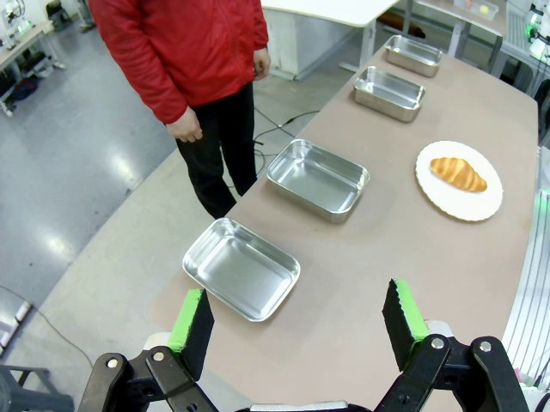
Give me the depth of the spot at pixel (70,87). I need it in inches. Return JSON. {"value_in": 108.0}
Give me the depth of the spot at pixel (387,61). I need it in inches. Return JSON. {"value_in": 34.8}
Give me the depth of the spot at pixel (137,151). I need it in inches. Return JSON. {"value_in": 80.7}
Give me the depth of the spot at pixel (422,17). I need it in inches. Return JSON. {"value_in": 115.2}
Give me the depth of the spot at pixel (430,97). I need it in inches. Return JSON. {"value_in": 31.0}
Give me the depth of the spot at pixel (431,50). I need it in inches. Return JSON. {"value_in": 34.0}
